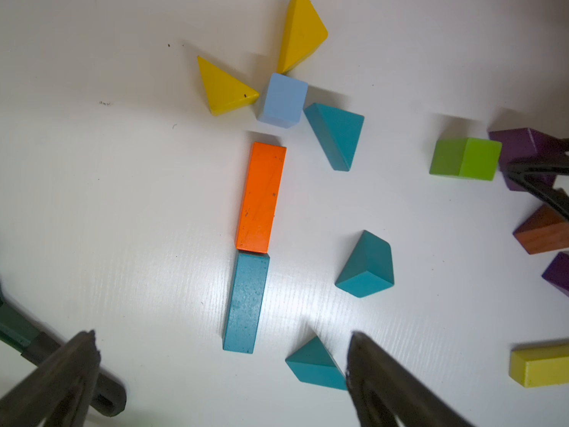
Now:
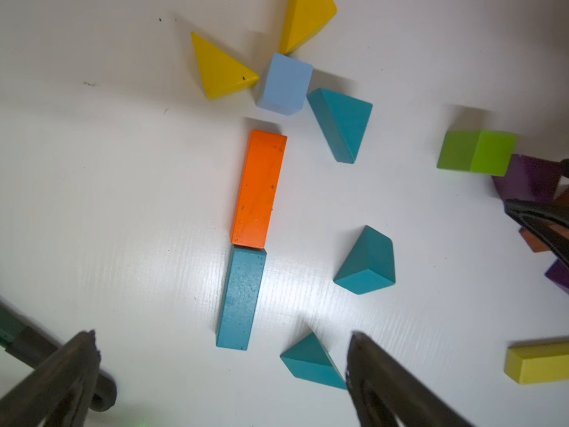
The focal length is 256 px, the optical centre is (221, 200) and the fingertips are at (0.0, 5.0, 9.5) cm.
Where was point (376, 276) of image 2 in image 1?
[376, 278]
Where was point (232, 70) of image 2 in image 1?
[234, 88]
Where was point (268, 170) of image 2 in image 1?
[269, 179]
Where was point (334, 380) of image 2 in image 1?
[337, 382]
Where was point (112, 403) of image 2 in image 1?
[122, 409]
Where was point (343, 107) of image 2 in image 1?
[338, 120]
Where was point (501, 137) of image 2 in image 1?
[486, 144]
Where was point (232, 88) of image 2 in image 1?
[235, 104]
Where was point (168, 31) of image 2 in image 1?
[175, 55]
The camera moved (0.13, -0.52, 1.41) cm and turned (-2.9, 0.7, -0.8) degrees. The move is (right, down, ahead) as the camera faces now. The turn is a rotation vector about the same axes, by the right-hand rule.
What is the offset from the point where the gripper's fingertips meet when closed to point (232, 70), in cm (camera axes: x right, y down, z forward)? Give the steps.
Same point in image 1: (234, 88)
Lens distortion: small
Corrected for the turn = (234, 88) rotated by (2.9, -0.7, 0.8) degrees = (233, 72)
Shift in y = 72 - 70 = 2 px, too small to triangulate
Depth ~ 17.8 cm
Right of the camera ~ 0.7 cm
Down from the camera ~ -8.5 cm
Offset = (right, down, depth) - fingertips = (0.7, -8.5, 17.8) - (0.0, 5.0, 9.5) = (0.7, -13.5, 8.3) cm
If I closed now, would that point be between the fingertips? no
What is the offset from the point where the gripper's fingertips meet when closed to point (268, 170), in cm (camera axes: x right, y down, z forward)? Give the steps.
Same point in image 1: (269, 179)
Lens distortion: small
Corrected for the turn = (269, 179) rotated by (2.9, -0.7, 0.8) degrees = (266, 167)
Shift in y = 167 - 170 = -3 px, too small to triangulate
Depth ~ 20.6 cm
Right of the camera ~ 3.7 cm
Down from the camera ~ -2.2 cm
Offset = (right, down, depth) - fingertips = (3.7, -2.2, 20.6) - (0.0, 5.0, 9.5) = (3.7, -7.2, 11.1) cm
If I closed now, would that point be between the fingertips? no
